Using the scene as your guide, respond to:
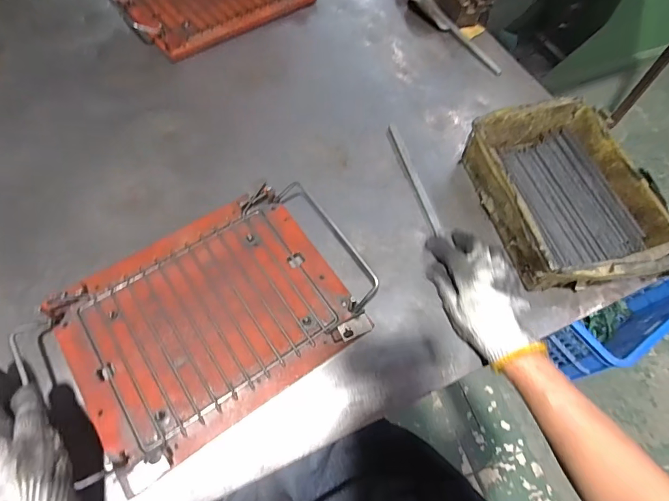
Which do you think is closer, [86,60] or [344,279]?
[344,279]

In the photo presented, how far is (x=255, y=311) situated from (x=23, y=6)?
0.75 meters

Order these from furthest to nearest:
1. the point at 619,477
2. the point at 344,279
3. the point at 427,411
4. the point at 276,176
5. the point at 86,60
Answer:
the point at 427,411, the point at 86,60, the point at 276,176, the point at 344,279, the point at 619,477

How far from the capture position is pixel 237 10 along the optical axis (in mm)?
741

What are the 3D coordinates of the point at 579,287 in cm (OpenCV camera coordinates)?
(31.1, 4.7, 52.3)

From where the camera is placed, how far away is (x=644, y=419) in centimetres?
111.1

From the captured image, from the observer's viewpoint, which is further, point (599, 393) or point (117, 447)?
point (599, 393)

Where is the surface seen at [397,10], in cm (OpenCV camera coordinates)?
(12.0, -45.9, 78.6)

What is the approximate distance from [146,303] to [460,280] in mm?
367

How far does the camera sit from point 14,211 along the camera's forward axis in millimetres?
537

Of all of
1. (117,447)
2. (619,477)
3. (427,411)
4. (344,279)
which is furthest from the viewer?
(427,411)

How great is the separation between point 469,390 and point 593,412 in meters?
0.80

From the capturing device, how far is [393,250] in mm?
544

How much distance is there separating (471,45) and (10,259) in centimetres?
78.2

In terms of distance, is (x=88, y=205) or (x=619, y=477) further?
(x=88, y=205)

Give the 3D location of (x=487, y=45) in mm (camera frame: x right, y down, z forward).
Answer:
(280, -376, 753)

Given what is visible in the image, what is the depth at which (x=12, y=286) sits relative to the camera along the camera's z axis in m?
0.49

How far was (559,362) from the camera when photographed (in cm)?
105.2

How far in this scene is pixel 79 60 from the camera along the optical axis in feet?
2.26

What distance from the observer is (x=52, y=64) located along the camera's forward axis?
2.257ft

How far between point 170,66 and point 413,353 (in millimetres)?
597

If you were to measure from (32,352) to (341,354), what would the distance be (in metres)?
0.35

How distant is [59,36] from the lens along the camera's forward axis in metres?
0.72
